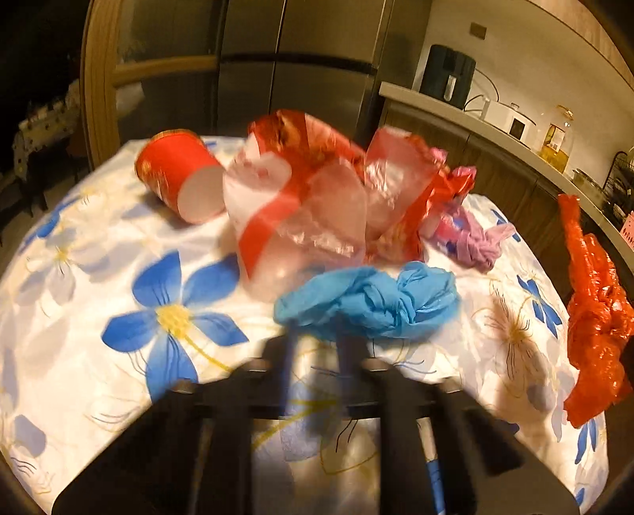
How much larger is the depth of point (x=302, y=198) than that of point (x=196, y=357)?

Around 29 millimeters.

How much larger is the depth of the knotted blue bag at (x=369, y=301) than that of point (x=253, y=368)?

Around 38 millimeters.

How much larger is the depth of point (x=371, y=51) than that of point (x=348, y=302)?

Around 400 millimeters.

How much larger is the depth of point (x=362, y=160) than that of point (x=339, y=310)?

Around 48 millimeters.

